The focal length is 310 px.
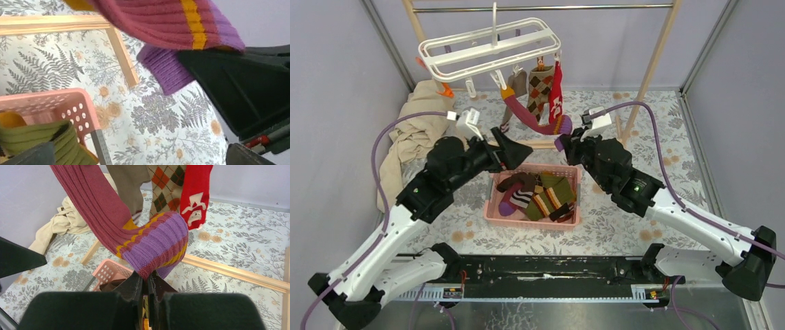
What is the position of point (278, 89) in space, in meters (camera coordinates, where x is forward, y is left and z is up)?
(0.221, -0.097, -0.005)

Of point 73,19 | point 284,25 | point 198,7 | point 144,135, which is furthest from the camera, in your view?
point 284,25

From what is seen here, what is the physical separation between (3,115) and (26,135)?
0.143 feet

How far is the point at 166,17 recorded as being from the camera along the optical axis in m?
0.219

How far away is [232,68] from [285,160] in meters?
0.639

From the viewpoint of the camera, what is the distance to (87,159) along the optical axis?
16.36 inches

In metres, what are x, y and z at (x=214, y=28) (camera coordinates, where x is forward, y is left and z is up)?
(0.221, -0.049, 0.038)

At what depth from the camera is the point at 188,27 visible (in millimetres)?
218

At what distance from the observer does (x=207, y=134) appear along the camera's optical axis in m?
0.754

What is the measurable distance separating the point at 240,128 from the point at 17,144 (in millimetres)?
262

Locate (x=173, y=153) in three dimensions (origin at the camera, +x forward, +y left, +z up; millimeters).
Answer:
(647, -63, -153)

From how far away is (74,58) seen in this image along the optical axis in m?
0.558

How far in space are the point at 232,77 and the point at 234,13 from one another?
62.9 centimetres

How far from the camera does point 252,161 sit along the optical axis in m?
0.114

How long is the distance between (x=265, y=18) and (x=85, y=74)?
1.561 feet

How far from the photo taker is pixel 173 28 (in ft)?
0.712

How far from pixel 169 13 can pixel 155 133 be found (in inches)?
17.30

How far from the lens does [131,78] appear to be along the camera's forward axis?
622 mm

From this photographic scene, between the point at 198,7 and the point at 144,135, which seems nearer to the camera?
the point at 198,7

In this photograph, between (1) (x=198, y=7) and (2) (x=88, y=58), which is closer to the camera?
(1) (x=198, y=7)

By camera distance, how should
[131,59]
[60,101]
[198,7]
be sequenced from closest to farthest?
[198,7], [60,101], [131,59]

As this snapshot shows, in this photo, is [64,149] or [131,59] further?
[131,59]

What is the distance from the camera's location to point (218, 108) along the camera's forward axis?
0.241 m
